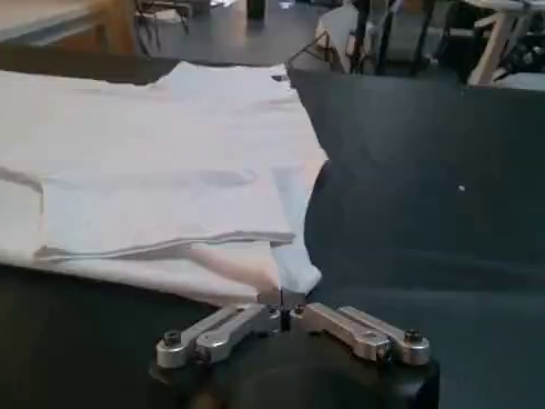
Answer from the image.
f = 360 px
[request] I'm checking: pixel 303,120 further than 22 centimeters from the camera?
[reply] yes
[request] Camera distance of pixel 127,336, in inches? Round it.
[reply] Estimated at 9 inches.
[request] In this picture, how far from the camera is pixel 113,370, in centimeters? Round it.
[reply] Maybe 20 centimeters.
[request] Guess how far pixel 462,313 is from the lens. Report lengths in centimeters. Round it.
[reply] About 24 centimeters.
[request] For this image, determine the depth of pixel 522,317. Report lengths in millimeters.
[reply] Estimated at 238 millimeters.
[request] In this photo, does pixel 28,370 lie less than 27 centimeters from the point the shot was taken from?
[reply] yes
